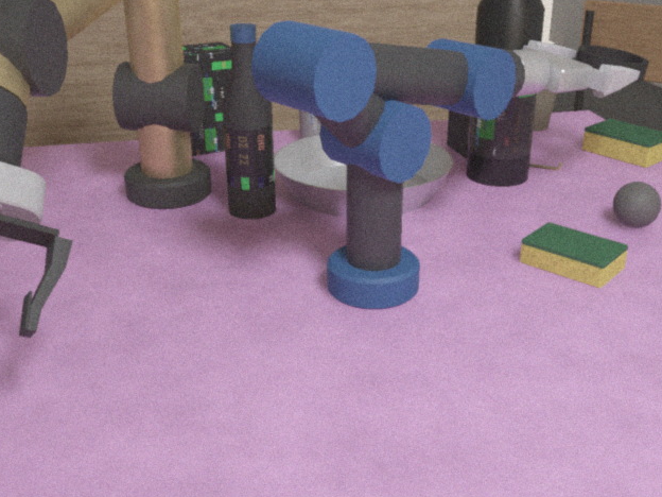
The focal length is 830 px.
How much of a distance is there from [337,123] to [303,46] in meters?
0.084

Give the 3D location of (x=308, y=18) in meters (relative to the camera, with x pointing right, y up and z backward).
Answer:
(-0.044, 0.451, -1.629)

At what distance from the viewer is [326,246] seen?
3.150 ft

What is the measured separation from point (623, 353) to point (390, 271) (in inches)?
9.21

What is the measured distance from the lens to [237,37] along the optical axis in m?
0.953

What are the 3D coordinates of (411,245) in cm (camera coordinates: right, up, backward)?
(9.3, 0.3, -96.1)

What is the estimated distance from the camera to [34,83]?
0.707 meters

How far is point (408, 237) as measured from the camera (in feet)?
3.223

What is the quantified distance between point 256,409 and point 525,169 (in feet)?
2.003

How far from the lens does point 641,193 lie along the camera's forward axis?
96.9 cm

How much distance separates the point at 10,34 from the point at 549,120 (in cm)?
91.6

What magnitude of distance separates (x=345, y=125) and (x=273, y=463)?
29.8 centimetres

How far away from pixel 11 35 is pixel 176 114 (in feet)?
1.115

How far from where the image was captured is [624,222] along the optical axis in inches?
38.94

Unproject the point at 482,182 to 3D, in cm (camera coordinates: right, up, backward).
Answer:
(20.9, 9.2, -113.6)

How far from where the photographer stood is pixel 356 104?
70.6 cm

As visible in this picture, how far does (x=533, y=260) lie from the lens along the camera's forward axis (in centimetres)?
90.4

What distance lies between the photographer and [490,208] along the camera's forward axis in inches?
41.74
